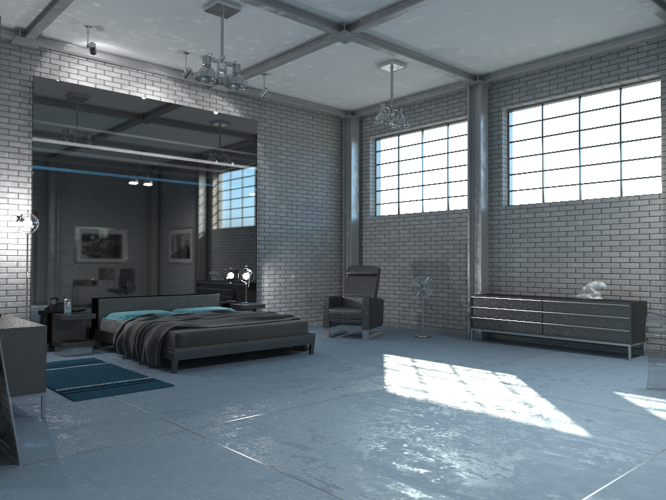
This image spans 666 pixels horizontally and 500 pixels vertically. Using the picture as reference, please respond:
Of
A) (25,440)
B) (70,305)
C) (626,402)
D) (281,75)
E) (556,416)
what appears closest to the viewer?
(25,440)

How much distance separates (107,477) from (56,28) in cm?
596

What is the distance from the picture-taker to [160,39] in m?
7.38

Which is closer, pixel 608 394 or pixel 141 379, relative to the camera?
pixel 608 394

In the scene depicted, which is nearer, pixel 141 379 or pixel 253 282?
pixel 141 379

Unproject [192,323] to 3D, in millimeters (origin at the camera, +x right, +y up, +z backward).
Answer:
(-1593, -828, -6524)

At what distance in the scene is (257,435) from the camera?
12.7 ft

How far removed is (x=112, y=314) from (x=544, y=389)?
5334 mm

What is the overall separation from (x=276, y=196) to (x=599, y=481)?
763 cm

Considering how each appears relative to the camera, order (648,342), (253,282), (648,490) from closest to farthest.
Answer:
(648,490)
(648,342)
(253,282)

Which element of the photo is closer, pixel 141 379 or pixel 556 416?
pixel 556 416

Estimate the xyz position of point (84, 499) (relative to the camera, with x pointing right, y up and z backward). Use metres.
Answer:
(-1.21, -1.22, -2.81)

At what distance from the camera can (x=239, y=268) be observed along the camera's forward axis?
9271mm

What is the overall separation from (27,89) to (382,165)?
5.98 meters

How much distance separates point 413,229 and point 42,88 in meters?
6.00

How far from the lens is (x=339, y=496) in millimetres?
2859

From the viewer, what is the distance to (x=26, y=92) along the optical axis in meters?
7.35

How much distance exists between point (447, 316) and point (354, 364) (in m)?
3.37

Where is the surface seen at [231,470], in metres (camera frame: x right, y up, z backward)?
(-0.56, -1.23, -3.21)

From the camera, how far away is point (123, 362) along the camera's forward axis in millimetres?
6600

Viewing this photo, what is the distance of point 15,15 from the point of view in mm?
6668

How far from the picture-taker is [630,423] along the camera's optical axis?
4166mm

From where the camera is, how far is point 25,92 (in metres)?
7.34
